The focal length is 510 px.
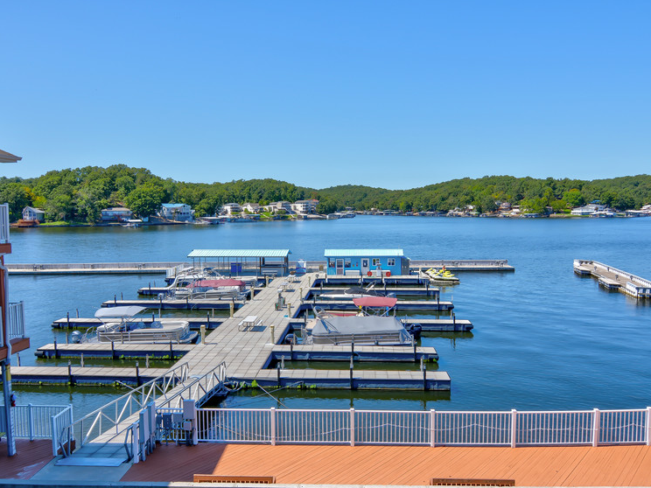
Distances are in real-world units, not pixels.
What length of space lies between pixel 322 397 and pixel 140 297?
2757 cm

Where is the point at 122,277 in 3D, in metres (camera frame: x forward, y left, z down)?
(54.14, 21.53, 3.60)

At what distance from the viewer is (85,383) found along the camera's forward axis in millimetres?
22560

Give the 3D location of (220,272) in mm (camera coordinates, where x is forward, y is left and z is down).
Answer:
(47994, 9864, 2704)

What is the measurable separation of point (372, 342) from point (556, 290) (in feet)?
90.1

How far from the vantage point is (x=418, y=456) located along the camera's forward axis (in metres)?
12.0

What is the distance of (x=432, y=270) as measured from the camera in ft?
172

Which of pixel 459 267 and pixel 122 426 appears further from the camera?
pixel 459 267

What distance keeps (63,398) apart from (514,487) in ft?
60.6

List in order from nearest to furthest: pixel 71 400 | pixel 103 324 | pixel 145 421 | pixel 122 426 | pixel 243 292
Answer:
pixel 145 421, pixel 122 426, pixel 71 400, pixel 103 324, pixel 243 292

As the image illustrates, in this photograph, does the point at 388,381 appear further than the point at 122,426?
Yes

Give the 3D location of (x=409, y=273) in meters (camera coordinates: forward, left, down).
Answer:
(49.32, -8.13, 2.87)

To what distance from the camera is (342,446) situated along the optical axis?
12.7 m

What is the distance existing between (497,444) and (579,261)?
55.0m

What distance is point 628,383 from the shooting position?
22.5 meters

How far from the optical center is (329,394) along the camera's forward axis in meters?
21.3

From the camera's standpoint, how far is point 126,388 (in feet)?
71.9

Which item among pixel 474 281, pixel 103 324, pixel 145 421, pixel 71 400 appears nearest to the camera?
pixel 145 421

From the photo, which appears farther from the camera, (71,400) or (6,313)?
(71,400)

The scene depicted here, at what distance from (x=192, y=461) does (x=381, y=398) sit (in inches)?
412

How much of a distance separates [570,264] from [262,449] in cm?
6381

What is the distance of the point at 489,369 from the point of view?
961 inches

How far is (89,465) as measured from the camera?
11.5 meters
